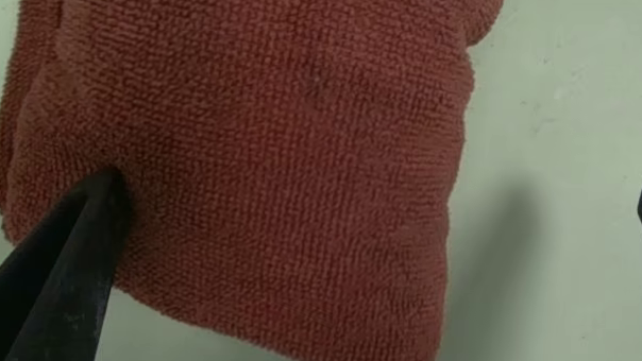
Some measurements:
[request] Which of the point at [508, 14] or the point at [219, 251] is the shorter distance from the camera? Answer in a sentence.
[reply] Comparing the point at [508, 14] and the point at [219, 251], the smaller distance from the camera belongs to the point at [219, 251].
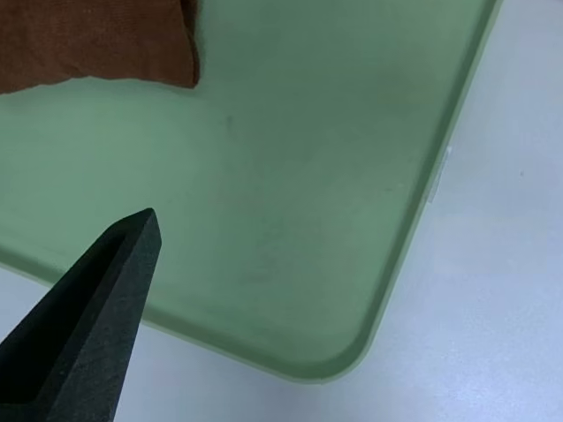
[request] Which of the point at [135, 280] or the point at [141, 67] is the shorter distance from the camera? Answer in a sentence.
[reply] Comparing the point at [135, 280] and the point at [141, 67], the smaller distance from the camera belongs to the point at [135, 280].
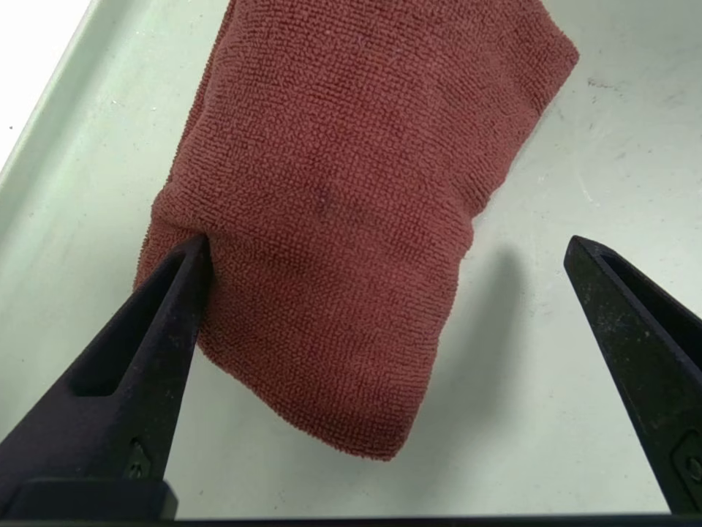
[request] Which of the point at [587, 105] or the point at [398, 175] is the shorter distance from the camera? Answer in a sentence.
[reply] Comparing the point at [587, 105] and the point at [398, 175], the smaller distance from the camera belongs to the point at [398, 175].
